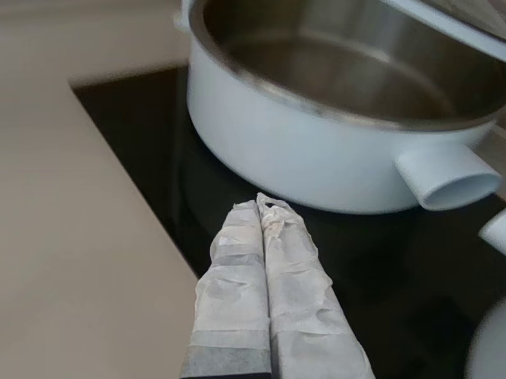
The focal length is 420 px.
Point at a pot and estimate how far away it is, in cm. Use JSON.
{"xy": [355, 94], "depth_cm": 54.8}
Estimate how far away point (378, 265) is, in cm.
36.8
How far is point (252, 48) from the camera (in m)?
0.546
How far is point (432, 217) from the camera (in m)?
0.425
